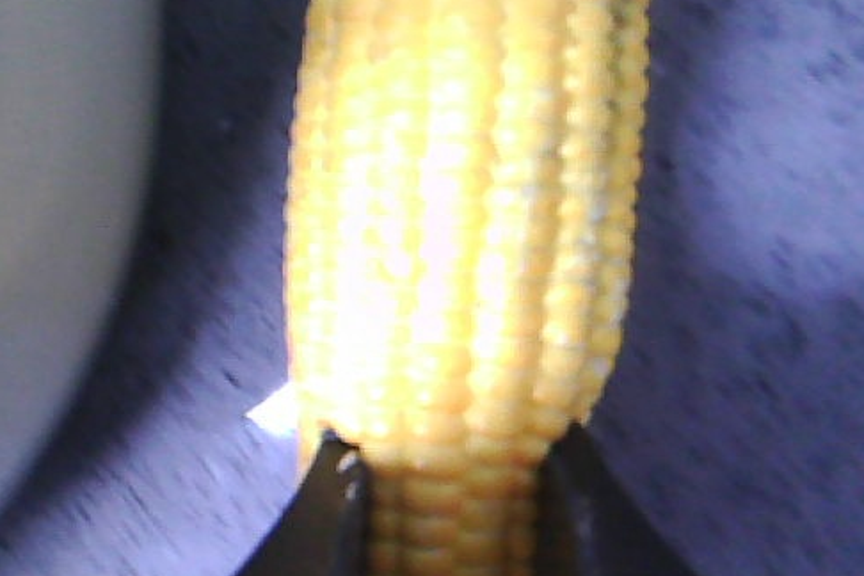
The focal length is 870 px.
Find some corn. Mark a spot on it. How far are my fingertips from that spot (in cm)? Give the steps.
Where the fingertips would meet: at (435, 489), depth ≈ 11.7 cm
Corn: at (464, 164), depth ≈ 9.6 cm
Ahead = object depth − fingertip depth = 9.6 − 11.7 = -2.1 cm
Right of the fingertips ≈ 0.3 cm
Down from the fingertips ≈ -4.2 cm
Distance = √(ahead² + right² + down²) = √((-2.1)² + 0.3² + (-4.2)²) = 4.7 cm
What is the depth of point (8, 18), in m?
0.128
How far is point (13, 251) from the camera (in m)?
0.130
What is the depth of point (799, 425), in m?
0.136
